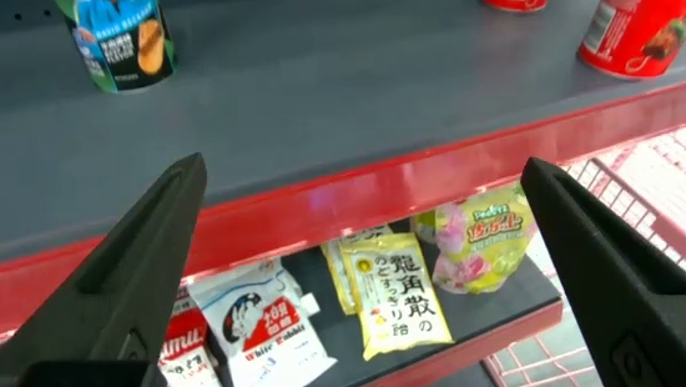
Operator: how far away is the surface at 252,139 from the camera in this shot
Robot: 26.2 cm
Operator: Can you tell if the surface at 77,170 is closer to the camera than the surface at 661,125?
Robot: yes
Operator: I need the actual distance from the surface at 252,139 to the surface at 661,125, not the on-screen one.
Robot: 31.9 cm
